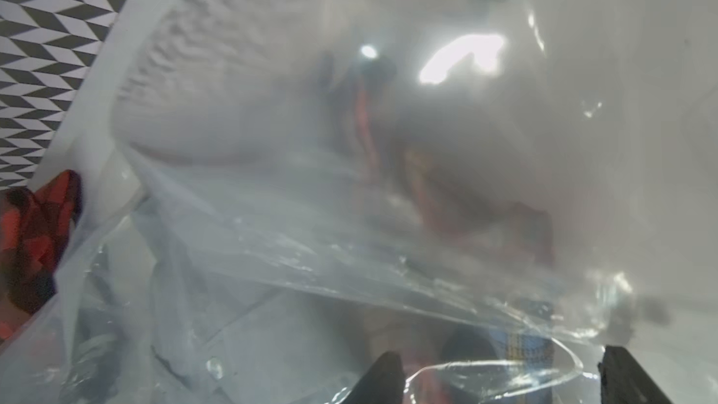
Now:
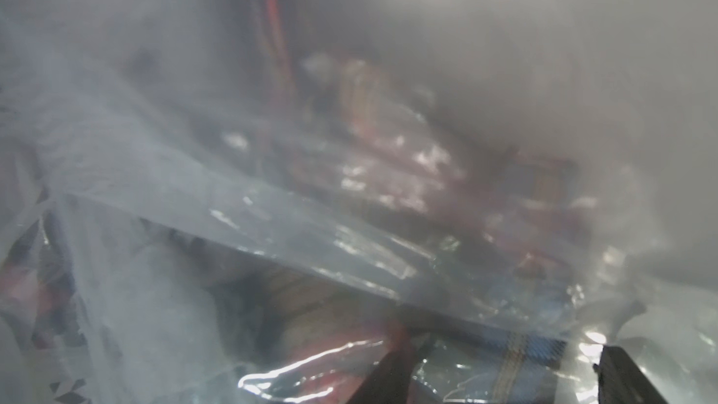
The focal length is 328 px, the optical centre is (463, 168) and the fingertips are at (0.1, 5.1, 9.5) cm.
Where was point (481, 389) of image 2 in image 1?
[507, 392]
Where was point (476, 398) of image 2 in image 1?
[505, 400]
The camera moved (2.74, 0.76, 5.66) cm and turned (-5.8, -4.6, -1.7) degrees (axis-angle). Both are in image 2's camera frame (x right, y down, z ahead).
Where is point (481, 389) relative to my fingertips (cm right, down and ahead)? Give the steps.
In image 1: (507, 392)
Lens distortion: small
Corrected for the turn = (507, 392) rotated by (5.8, 4.6, 1.7) degrees = (525, 350)
Parallax in x = 525 - 481 = 44 px
Pixels from centre = 525 - 463 = 62 px
Depth = (focal length * move right - pixels from centre * move ahead) / parallax = (328 * 2.74 - 62 * 5.66) / 44 = (898.72 - 350.92) / 44 = 547.8 / 44 = 12.4 cm
Right of the camera ~ 0.7 cm
Down from the camera ~ 7.7 cm
Offset = (right, down, depth) - fingertips = (0.7, 7.7, 12.4) - (0.1, 5.1, 9.5) = (0.6, 2.6, 2.9) cm
If I closed now, would that point be between the fingertips? no
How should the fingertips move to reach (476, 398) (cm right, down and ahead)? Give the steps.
In image 1: (505, 400)
Lens distortion: small, but non-square pixels can throw off triangulation
Estimated depth ~ 12.0 cm
Right of the camera ~ 0.5 cm
Down from the camera ~ 7.8 cm
Offset = (right, down, depth) - fingertips = (0.5, 7.8, 12.0) - (0.1, 5.1, 9.5) = (0.4, 2.7, 2.5) cm
If I closed now, would that point be between the fingertips? no
